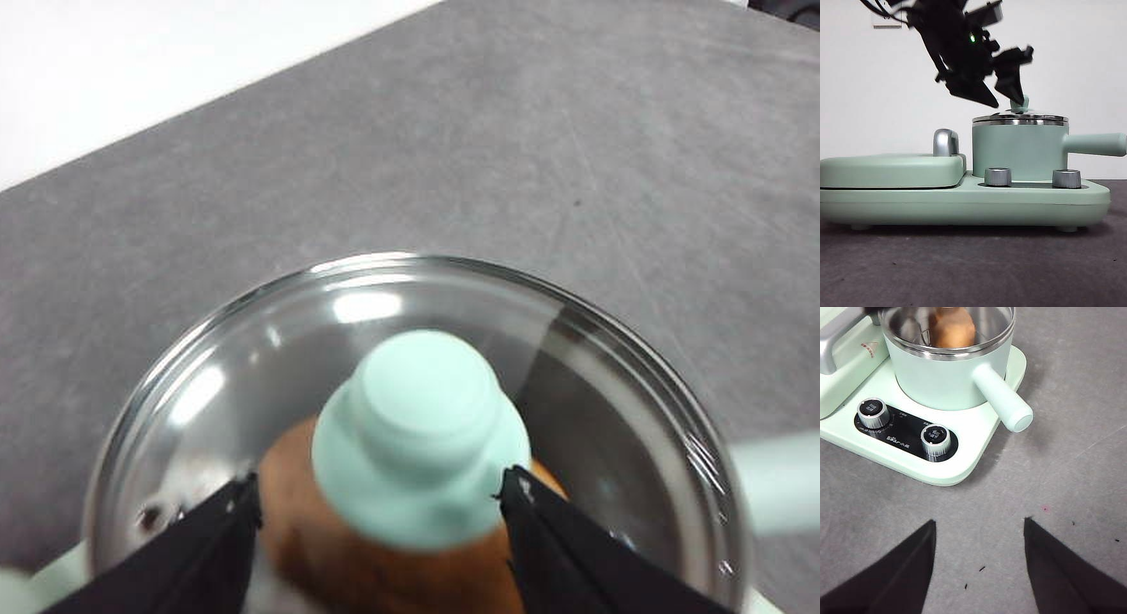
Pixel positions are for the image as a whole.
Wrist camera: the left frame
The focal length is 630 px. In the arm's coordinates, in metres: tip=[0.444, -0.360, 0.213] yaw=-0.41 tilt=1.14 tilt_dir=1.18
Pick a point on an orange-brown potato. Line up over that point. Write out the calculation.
Orange-brown potato: pixel (393, 580)
Spot straight below the gripper: (390, 524)
Offset right in the picture ≈ 0.000 m
Offset up in the picture ≈ -0.003 m
Picture right, in the arm's axes = (cos(yaw), sin(yaw)) = (cos(-0.41), sin(-0.41)) = (0.917, -0.399)
Picture up, in the arm's axes = (-sin(yaw), cos(yaw)) = (0.399, 0.917)
Move = offset right × picture right + offset up × picture up = 0.000 × (0.917, -0.399) + (-0.003) × (0.399, 0.917) = (-0.001, -0.003) m
New position = tip + move = (0.444, -0.360) + (-0.001, -0.003) = (0.443, -0.363) m
Distance to move = √((-0.001)² + (-0.003)²) = 0.003 m
Lined up to begin with (within 0.02 m)? 0.003 < 0.02, so yes
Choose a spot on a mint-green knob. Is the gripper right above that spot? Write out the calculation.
Mint-green knob: pixel (414, 435)
Spot straight below the gripper: (390, 524)
Offset right in the picture ≈ 0.007 m
Offset up in the picture ≈ 0.007 m
Picture right, in the arm's axes = (cos(yaw), sin(yaw)) = (cos(-0.41), sin(-0.41)) = (0.917, -0.399)
Picture up, in the arm's axes = (-sin(yaw), cos(yaw)) = (0.399, 0.917)
Move = offset right × picture right + offset up × picture up = 0.007 × (0.917, -0.399) + 0.007 × (0.399, 0.917) = (0.009, 0.004) m
New position = tip + move = (0.444, -0.360) + (0.009, 0.004) = (0.453, -0.356) m
Distance to move = √(0.009² + 0.004²) = 0.010 m
Lined up (within 0.02 m)? 0.010 < 0.02, so yes
